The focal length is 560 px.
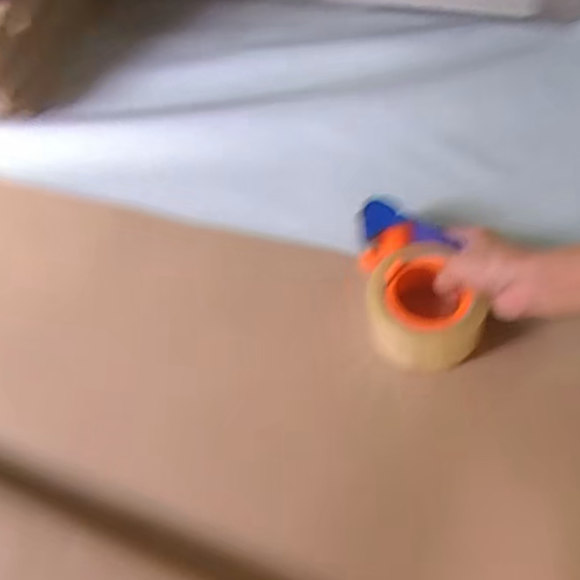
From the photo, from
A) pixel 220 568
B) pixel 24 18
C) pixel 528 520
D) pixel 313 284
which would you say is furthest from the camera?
pixel 24 18

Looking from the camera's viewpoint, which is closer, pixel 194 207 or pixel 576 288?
pixel 576 288

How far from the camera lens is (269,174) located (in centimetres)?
67.0

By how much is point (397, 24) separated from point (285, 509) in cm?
62.3

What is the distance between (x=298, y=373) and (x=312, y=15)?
0.49 metres

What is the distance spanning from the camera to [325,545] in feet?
1.56

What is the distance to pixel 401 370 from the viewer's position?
1.640 ft

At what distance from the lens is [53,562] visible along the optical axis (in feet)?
1.30

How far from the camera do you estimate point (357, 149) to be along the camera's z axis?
67.2 centimetres

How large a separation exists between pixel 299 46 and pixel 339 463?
54.7cm

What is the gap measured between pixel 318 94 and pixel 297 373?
372 mm

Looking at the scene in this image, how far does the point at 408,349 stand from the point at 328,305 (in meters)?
0.09

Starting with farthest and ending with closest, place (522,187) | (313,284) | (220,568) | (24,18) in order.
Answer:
(522,187) > (24,18) > (313,284) > (220,568)

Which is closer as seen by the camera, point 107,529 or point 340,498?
point 107,529

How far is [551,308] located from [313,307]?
0.695ft

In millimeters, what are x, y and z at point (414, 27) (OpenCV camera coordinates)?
(167, -350, 749)

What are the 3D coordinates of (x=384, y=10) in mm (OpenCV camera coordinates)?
(123, -365, 732)

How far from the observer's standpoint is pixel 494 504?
1.545 ft

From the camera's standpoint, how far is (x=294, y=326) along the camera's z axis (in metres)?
0.54

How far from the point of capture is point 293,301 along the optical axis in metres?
0.55

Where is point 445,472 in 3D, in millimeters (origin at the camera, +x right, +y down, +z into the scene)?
(137, 160, 484)

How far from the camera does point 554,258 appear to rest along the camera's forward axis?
0.42m
